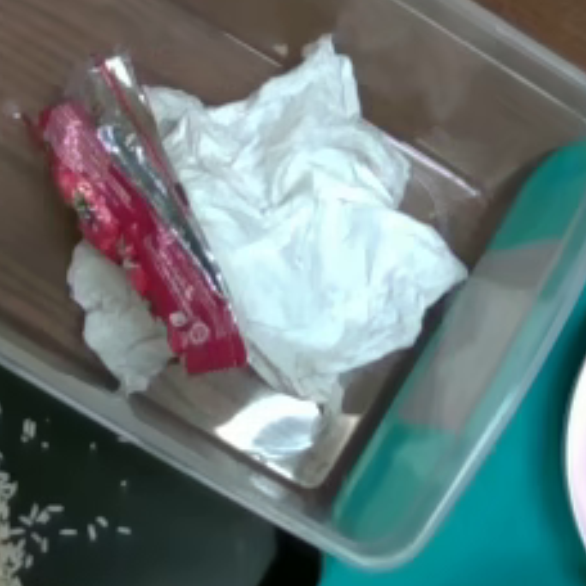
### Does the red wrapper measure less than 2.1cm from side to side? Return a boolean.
False

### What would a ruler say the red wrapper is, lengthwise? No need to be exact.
Approx. 12cm

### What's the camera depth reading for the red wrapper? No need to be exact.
Approx. 32cm

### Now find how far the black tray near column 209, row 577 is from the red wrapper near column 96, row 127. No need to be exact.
Approx. 20cm

